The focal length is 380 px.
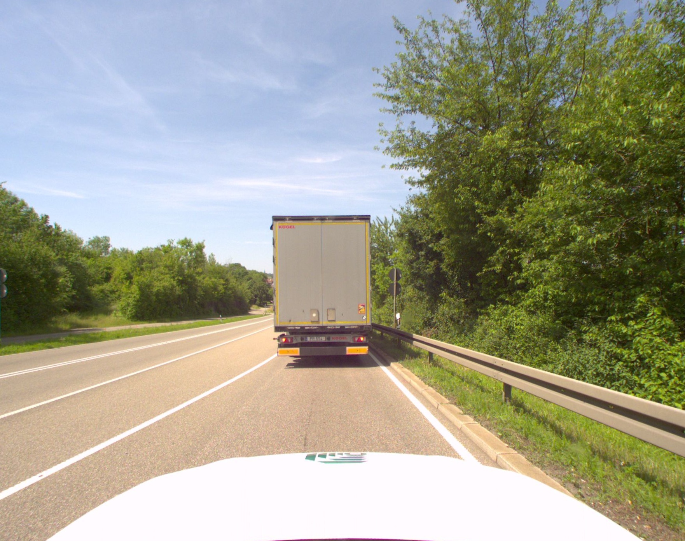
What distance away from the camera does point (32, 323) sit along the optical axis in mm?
27259

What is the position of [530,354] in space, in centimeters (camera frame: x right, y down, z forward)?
(455, 202, 915)

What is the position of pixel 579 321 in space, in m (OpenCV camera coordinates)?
(4.64, 1.01, 7.49)

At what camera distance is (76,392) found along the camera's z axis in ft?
22.2

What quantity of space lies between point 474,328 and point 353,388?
24.7 feet

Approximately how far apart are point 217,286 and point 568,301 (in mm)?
73993

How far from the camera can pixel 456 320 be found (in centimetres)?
1563

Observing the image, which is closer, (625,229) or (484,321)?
(625,229)

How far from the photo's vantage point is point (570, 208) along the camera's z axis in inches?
299

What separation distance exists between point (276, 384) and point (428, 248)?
34.7 ft

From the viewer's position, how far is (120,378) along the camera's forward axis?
27.1 feet

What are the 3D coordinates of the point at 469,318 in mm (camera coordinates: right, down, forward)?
(5011, 1897, 14950)

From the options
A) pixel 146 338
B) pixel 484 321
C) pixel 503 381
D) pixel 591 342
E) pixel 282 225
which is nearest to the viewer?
pixel 503 381

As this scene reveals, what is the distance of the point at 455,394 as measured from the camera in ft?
19.6

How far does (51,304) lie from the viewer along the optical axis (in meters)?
28.5

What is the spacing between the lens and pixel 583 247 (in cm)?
677

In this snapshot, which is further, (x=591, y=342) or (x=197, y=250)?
(x=197, y=250)

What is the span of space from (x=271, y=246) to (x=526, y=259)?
258 inches

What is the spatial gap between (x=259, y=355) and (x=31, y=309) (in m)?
24.0

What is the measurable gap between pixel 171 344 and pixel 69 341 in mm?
7618

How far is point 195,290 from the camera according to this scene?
2327 inches

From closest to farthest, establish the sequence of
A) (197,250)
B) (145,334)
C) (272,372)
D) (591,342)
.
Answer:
1. (591,342)
2. (272,372)
3. (145,334)
4. (197,250)
